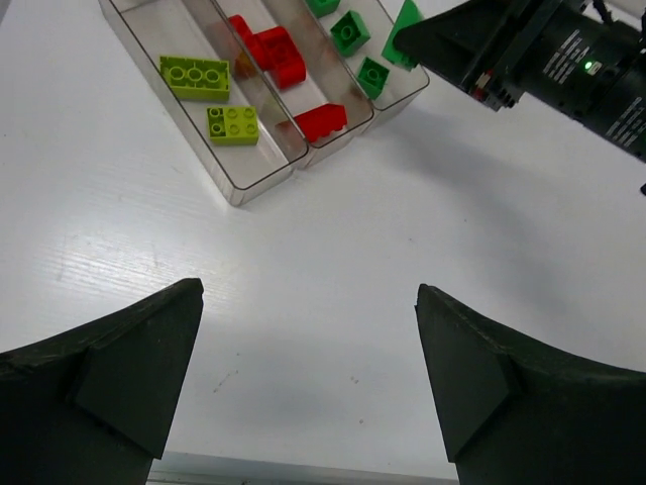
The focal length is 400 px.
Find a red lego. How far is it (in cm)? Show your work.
Pixel: (288, 65)
Edge pixels: (272, 28), (294, 84)
Size in pixels = √((294 − 272)² + (84 − 28)²) = 60 px
Physical size ≈ 5.9 cm
Depth = focal length × physical size ÷ size in pixels = 400 × 5.9 ÷ 60 = 39.3 cm
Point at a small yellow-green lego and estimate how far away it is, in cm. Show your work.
Pixel: (232, 123)
Edge pixels: (208, 125), (257, 125)
Size in pixels = 257 − 208 = 49 px
Physical size ≈ 4.6 cm
Depth = focal length × physical size ÷ size in pixels = 400 × 4.6 ÷ 49 = 37.6 cm
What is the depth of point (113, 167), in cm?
35.8
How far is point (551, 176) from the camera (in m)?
0.517
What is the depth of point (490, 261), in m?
0.465
